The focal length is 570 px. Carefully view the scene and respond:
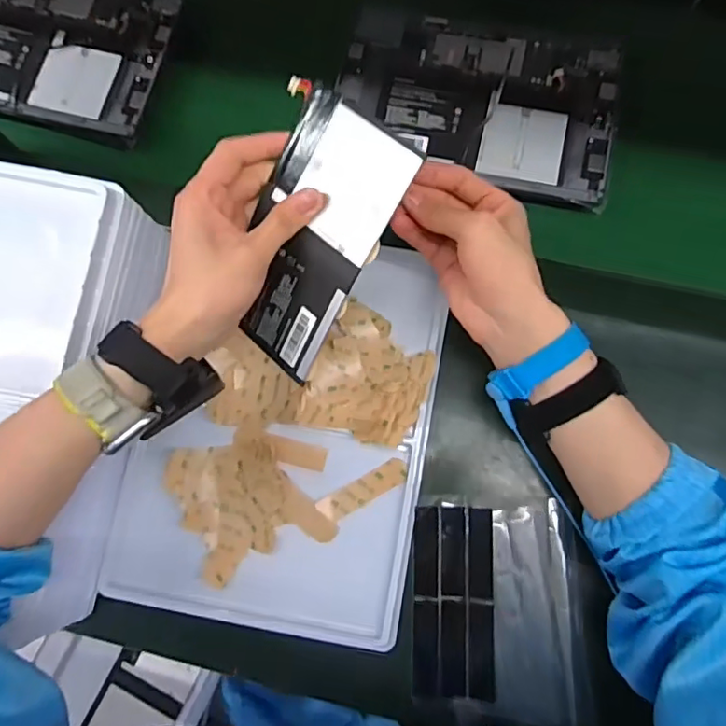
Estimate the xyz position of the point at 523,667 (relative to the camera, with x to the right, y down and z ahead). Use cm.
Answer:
(12.5, 23.6, 43.8)

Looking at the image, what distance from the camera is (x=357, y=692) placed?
463 mm

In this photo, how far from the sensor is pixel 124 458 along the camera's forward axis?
481 millimetres

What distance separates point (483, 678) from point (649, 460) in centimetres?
21.6

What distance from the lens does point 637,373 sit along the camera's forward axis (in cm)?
47.9

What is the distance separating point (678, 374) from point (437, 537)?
0.247m

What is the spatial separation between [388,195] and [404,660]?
0.353m

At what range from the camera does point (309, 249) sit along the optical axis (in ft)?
1.227

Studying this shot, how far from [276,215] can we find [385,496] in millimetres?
240

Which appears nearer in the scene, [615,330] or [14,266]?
[615,330]

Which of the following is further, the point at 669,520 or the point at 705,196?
the point at 705,196

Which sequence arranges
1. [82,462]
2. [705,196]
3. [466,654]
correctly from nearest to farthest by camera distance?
[82,462]
[466,654]
[705,196]

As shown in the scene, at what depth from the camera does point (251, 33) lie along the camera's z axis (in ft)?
2.227

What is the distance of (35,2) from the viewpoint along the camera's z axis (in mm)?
581

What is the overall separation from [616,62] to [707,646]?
0.484 m

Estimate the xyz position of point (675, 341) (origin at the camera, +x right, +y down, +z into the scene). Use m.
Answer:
(0.269, -0.019, 0.475)

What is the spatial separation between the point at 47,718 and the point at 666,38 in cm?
75.5

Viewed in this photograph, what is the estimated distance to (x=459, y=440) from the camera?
18.92 inches

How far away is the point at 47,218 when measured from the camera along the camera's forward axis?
58.5 centimetres

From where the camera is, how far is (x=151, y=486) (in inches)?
19.85

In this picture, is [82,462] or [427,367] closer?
[82,462]

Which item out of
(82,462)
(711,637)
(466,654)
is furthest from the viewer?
(466,654)

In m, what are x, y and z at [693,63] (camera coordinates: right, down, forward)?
(0.336, -0.303, 0.555)
